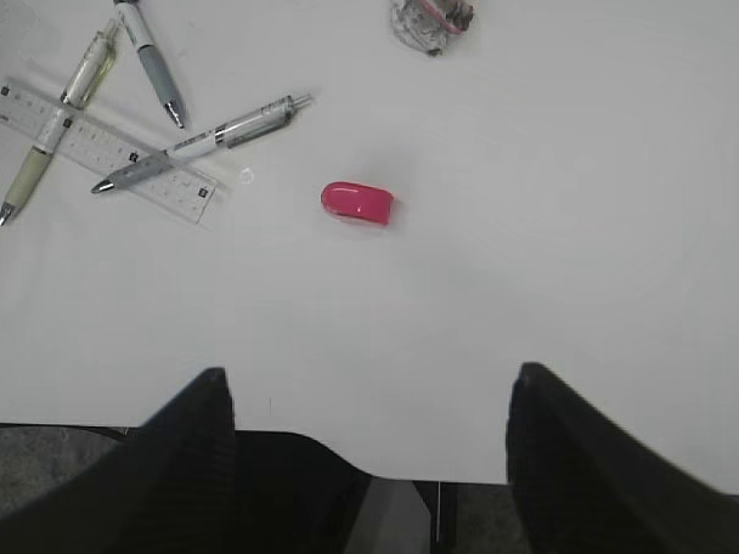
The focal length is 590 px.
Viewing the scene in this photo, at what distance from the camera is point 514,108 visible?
13.55 inches

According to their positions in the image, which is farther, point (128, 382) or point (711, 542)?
point (128, 382)

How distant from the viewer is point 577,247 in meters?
0.337

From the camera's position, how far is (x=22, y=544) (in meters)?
0.064

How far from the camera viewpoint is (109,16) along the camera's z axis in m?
0.384

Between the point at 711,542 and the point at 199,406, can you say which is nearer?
the point at 711,542

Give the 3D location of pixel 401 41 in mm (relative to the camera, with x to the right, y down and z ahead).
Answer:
(19, -142, 356)

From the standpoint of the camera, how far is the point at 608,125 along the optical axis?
33.6 cm

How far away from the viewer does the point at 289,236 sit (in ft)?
1.194

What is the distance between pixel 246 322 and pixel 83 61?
0.641 feet

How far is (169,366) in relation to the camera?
14.75 inches

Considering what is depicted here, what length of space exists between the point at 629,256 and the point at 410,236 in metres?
0.123

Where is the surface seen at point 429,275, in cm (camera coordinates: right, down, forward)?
(3.5, -0.1, 35.0)

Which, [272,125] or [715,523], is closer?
[715,523]

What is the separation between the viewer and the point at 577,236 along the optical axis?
337mm

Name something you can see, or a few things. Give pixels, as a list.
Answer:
- clear ruler (102,147)

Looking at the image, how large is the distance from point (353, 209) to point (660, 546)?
26.9cm

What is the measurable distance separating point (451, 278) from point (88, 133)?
242 mm
